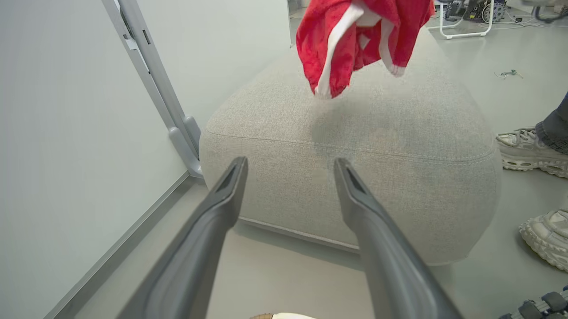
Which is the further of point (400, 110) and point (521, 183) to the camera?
point (521, 183)

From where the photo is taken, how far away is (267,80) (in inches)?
20.20

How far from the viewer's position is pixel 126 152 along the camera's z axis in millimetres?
526

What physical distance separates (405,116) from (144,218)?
698 millimetres

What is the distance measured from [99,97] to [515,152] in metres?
1.057

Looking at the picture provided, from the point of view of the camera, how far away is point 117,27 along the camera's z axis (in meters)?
0.463

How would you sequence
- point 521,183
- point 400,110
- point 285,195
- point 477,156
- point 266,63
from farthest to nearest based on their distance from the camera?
point 266,63
point 521,183
point 285,195
point 400,110
point 477,156

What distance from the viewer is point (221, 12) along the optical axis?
752 mm

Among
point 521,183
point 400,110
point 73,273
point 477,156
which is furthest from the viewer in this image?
point 521,183

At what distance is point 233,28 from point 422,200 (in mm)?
858

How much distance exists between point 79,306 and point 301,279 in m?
0.491

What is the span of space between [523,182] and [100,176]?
42.69 inches

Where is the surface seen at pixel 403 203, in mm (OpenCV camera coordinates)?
(167, 70, 305)

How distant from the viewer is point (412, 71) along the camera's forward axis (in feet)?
1.358

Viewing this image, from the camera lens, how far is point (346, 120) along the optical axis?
1.134ft

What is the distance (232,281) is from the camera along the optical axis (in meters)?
0.481

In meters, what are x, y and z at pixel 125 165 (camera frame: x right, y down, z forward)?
(-0.391, 0.028, 0.528)

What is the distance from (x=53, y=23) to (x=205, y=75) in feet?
1.340

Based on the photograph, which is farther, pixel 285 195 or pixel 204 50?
pixel 204 50

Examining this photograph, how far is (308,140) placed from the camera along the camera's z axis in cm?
35.0

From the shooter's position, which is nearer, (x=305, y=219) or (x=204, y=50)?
(x=305, y=219)

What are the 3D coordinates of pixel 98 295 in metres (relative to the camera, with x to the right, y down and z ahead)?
(-0.417, 0.319, 0.464)

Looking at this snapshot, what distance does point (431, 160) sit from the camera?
0.286 metres
